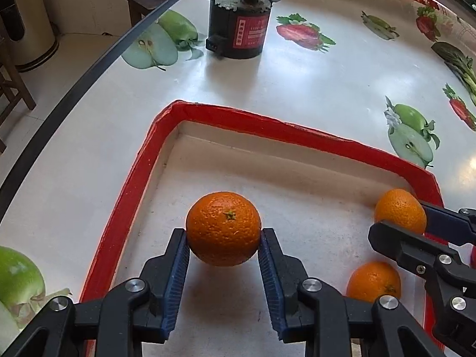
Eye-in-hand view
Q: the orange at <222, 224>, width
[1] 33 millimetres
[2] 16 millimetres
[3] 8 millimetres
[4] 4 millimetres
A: 1
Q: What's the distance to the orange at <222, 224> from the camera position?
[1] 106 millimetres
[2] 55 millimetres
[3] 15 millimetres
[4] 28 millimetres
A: 1
